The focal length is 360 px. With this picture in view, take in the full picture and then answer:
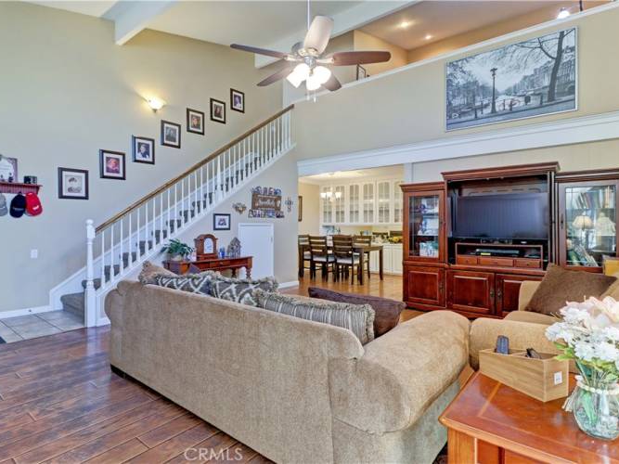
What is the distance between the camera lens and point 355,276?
26.9ft

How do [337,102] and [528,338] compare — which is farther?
[337,102]

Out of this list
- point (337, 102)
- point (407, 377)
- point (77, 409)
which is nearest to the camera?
point (407, 377)

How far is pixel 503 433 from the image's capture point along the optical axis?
121 cm

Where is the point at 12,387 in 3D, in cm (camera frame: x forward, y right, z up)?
(259, -222, -116)

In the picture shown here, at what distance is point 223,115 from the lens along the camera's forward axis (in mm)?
7082

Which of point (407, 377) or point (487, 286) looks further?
point (487, 286)

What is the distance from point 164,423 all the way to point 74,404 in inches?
28.6

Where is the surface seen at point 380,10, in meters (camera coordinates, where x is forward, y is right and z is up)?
(5.79, 1.10, 3.49)

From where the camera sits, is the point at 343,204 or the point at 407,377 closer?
the point at 407,377

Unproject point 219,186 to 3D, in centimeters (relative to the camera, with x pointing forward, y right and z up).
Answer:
(602, -152, 77)

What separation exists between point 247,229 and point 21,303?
3.39 meters

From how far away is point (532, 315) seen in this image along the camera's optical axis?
2921 mm

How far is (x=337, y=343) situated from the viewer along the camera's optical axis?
1521 mm

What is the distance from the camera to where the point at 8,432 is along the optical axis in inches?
80.1

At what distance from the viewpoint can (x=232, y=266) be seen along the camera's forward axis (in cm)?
572

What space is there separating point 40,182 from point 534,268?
6.40 meters

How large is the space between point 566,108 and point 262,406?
16.2ft

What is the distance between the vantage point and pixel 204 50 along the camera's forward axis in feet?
22.1

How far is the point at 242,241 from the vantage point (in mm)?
6345

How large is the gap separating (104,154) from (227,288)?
4344mm

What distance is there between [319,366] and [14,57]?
5.64 m

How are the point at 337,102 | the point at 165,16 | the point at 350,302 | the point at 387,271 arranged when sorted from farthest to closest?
1. the point at 387,271
2. the point at 337,102
3. the point at 165,16
4. the point at 350,302
